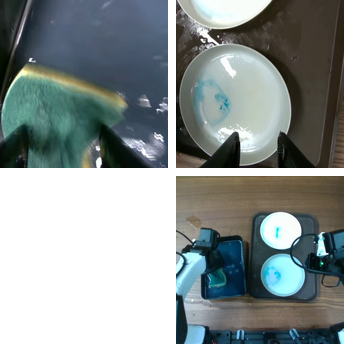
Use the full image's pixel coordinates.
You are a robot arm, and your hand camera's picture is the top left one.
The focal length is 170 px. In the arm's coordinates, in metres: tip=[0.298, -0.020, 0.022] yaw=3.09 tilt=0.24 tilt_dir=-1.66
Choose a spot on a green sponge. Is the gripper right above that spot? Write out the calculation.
Green sponge: at (53, 110)
Where the gripper would land: (62, 134)
Gap right in the picture ≈ -0.005 m
Gap up in the picture ≈ 0.015 m
Picture right, in the arm's axes = (cos(yaw), sin(yaw)) = (cos(3.09), sin(3.09)) = (-0.999, 0.052)
Picture up, in the arm's axes = (-sin(yaw), cos(yaw)) = (-0.052, -0.999)
Move = gap right × picture right + gap up × picture up = -0.005 × (-0.999, 0.052) + 0.015 × (-0.052, -0.999) = (0.004, -0.015) m
New position = tip + move = (0.298, -0.020) + (0.004, -0.015) = (0.302, -0.035) m
Length of the move = √(0.004² + (-0.015)²) = 0.016 m
Lined up (within 0.02 m)? 0.016 < 0.02, so yes
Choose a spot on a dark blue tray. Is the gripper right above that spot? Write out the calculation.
Dark blue tray: at (116, 42)
Where the gripper would land: (62, 134)
Gap right in the picture ≈ 0.035 m
Gap up in the picture ≈ 0.050 m
Picture right, in the arm's axes = (cos(yaw), sin(yaw)) = (cos(3.09), sin(3.09)) = (-0.999, 0.052)
Picture up, in the arm's axes = (-sin(yaw), cos(yaw)) = (-0.052, -0.999)
Move = gap right × picture right + gap up × picture up = 0.035 × (-0.999, 0.052) + 0.050 × (-0.052, -0.999) = (-0.038, -0.048) m
New position = tip + move = (0.298, -0.020) + (-0.038, -0.048) = (0.260, -0.068) m
Length of the move = √((-0.038)² + (-0.048)²) = 0.061 m
Lined up (within 0.02 m)? 0.061 ≥ 0.02, so no
